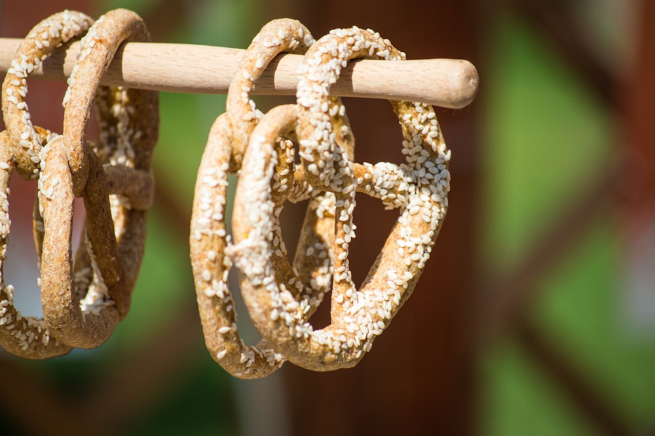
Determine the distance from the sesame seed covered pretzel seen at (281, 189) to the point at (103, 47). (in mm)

Around 71 millimeters.

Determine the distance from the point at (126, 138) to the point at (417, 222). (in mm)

Around 109 millimeters.

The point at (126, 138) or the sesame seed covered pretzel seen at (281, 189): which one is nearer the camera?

The sesame seed covered pretzel seen at (281, 189).

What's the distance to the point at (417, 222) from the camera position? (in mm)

Around 319 millimeters.

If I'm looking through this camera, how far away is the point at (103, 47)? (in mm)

Around 312 millimeters.

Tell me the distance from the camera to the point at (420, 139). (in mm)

Around 319 millimeters.

